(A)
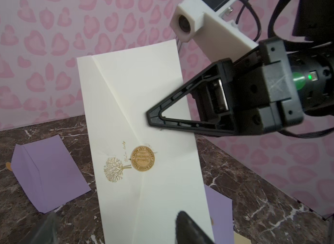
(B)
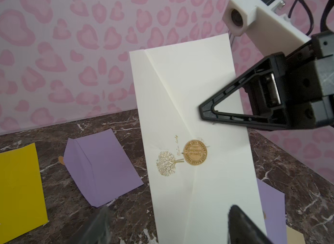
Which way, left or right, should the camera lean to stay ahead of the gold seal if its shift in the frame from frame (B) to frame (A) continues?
left
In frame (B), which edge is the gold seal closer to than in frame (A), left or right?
right
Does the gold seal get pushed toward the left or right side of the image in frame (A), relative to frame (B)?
left
